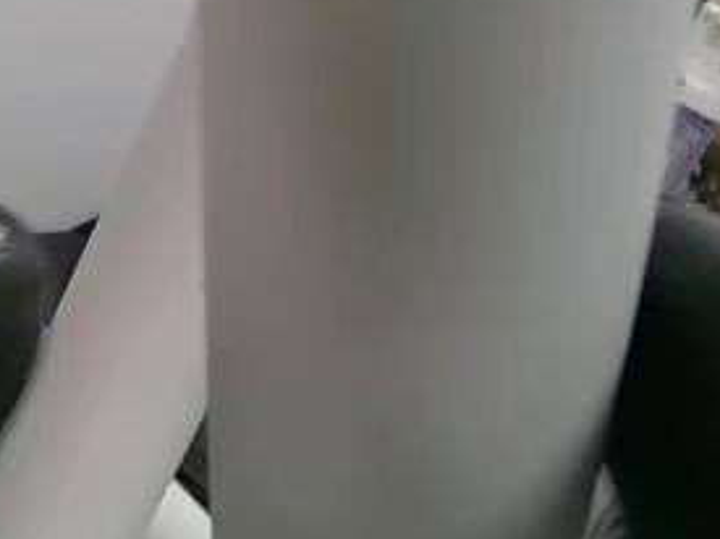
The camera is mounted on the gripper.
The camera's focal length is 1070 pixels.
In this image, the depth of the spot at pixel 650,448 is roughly 0.075 meters.
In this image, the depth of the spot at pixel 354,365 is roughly 0.070 meters.
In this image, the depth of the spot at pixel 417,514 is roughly 0.077 meters.
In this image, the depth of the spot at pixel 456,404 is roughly 0.072 meters.
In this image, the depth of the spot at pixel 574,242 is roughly 0.068 meters.
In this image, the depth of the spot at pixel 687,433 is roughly 0.073 meters.
